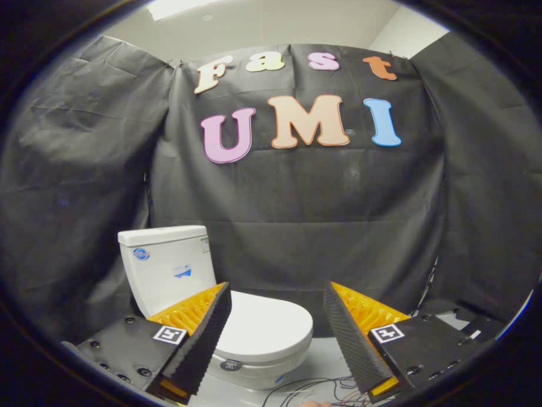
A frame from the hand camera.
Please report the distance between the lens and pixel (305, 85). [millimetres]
776 millimetres
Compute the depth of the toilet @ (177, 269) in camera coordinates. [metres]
0.562 metres
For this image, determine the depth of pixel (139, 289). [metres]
0.425 metres
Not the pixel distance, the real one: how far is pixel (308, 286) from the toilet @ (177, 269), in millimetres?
573 millimetres
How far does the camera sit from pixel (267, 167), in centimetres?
83.4 centimetres
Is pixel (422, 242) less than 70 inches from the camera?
yes
